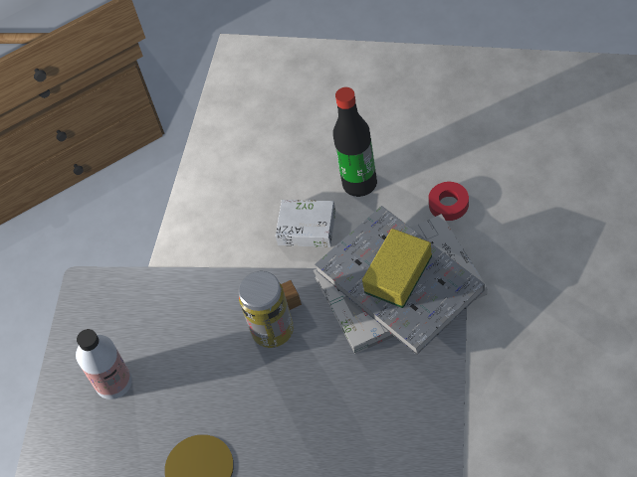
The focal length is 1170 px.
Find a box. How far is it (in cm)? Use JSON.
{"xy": [306, 223], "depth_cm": 192.4}
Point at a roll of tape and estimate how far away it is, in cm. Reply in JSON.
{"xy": [448, 192], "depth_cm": 194.3}
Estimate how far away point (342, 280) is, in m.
1.835
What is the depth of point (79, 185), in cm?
325.6
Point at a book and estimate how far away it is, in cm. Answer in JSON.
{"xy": [428, 296], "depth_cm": 179.9}
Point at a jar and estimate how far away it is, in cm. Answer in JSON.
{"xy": [266, 309], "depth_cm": 174.0}
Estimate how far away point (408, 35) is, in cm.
340.7
